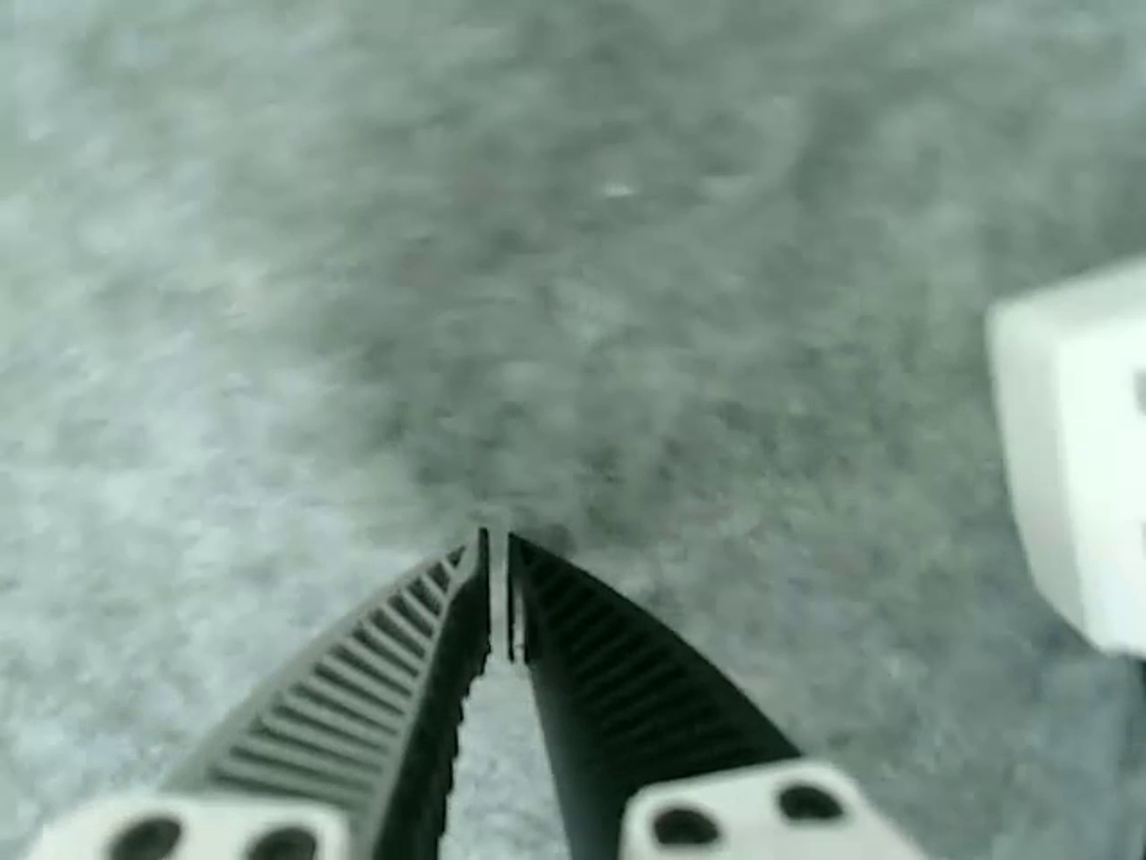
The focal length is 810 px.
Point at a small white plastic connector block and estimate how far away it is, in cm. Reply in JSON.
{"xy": [1068, 341], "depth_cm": 9.5}
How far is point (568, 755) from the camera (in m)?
0.089
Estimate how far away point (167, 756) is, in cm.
13.5
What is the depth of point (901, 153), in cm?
10.5
